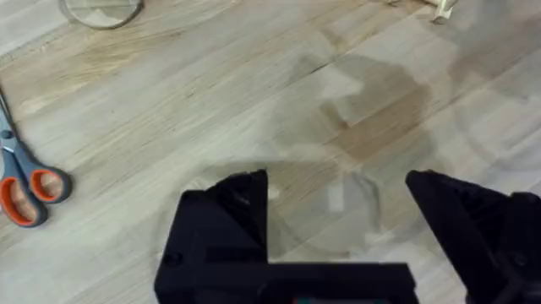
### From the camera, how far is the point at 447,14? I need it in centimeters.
41.7cm

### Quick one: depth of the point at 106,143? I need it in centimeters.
39.3cm

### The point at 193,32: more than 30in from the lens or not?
no

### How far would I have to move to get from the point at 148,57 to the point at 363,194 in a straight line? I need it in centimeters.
33.6cm

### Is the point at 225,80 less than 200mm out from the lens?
no

